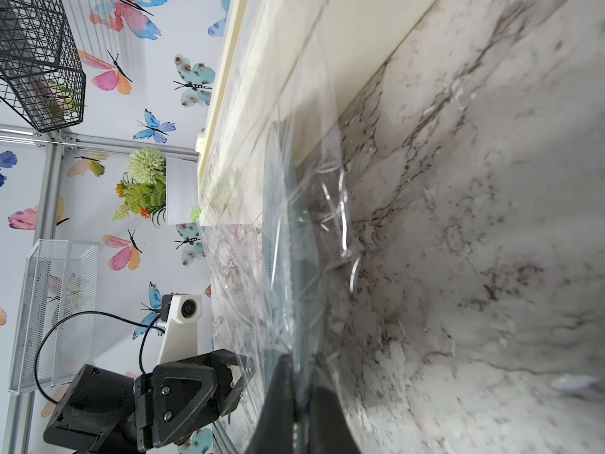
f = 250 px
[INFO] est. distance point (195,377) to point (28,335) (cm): 58
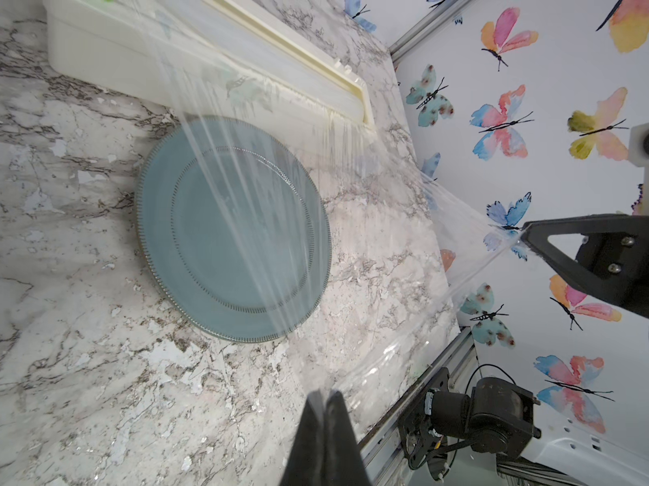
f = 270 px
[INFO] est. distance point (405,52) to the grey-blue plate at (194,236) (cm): 81
